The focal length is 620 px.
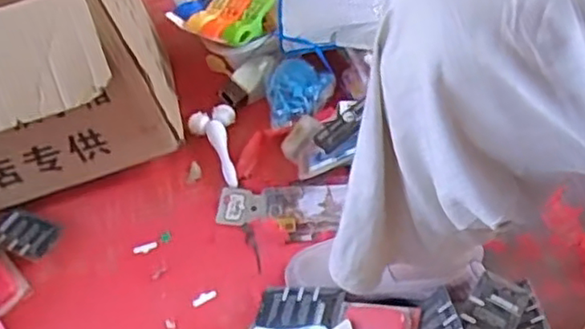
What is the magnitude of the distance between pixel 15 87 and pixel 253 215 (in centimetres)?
31.5

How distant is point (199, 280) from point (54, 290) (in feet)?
0.59

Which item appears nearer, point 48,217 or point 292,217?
point 292,217

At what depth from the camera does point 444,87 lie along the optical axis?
0.37 metres

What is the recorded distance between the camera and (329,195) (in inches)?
32.09

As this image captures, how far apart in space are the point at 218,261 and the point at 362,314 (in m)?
0.23

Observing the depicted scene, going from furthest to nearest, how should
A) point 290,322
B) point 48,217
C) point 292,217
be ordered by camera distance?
point 48,217 → point 292,217 → point 290,322

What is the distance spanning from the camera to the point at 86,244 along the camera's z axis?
0.87 m

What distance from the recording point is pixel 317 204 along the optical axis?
0.81m

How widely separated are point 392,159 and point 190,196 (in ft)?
1.57

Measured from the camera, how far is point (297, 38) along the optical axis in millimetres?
915

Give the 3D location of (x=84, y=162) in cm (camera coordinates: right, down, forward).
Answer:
(-27.0, -0.4, 88.4)

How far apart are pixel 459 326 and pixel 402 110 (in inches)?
11.49

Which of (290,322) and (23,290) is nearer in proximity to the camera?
(290,322)

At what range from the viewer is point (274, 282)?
0.78m

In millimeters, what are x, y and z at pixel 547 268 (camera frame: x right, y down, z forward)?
(307, 126, 710)

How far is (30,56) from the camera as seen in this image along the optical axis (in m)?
0.70

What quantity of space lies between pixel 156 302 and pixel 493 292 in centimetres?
40.5

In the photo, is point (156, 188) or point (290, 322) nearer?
point (290, 322)

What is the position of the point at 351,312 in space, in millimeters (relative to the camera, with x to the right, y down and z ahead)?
(65, 158, 665)

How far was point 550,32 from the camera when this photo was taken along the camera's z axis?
1.111ft

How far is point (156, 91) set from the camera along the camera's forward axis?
0.84 meters

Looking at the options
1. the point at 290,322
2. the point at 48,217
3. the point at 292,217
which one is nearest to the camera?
the point at 290,322
